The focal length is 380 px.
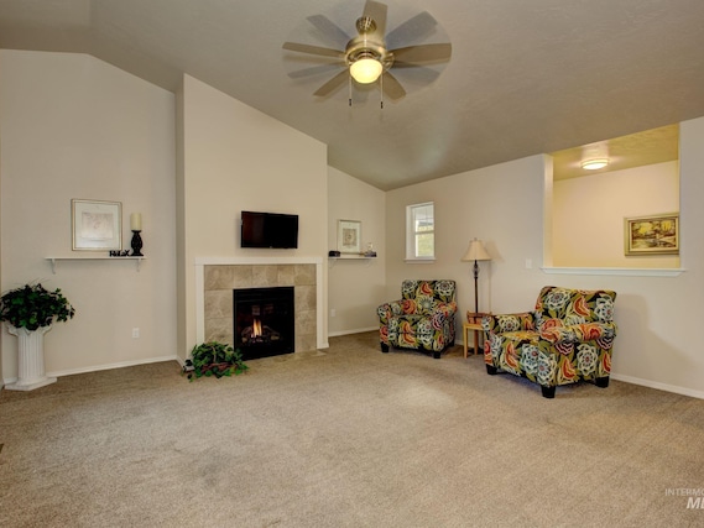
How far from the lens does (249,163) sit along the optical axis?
4.67 m

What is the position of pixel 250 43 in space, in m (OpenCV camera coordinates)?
(-0.94, -2.03, 3.46)

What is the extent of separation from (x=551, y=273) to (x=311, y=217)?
309cm

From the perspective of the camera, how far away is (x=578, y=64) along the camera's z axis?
116 inches

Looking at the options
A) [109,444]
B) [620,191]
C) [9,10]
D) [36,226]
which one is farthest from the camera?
[620,191]

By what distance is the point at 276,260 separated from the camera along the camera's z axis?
487cm

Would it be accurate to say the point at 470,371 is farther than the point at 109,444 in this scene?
Yes

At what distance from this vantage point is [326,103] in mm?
4213

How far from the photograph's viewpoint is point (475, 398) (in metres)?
3.33

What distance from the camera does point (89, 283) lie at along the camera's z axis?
4.22 meters

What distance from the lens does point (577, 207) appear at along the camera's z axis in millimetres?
5697

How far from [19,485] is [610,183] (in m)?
6.81

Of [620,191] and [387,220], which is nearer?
[620,191]

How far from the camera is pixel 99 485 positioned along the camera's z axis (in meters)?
2.06

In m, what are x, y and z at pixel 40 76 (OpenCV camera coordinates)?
(-3.33, -2.01, 3.98)

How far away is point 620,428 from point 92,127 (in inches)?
228

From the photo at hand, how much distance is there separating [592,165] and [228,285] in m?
4.72

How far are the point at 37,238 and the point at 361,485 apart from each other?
4172 millimetres

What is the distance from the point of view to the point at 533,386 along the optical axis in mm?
3638

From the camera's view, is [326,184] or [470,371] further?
[326,184]

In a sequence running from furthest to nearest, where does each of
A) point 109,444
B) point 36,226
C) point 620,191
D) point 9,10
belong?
1. point 620,191
2. point 36,226
3. point 9,10
4. point 109,444

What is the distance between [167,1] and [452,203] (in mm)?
4154

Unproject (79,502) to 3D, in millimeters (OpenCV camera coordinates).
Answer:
(-1399, 1227, 1916)
